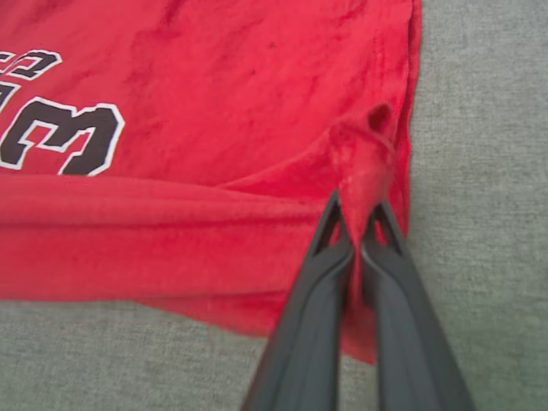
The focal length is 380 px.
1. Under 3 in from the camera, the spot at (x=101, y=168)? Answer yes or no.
No.
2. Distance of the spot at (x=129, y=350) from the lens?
6.7 in.
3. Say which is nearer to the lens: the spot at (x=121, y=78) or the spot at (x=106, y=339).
The spot at (x=106, y=339).
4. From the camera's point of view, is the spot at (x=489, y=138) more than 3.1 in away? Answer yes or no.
Yes.
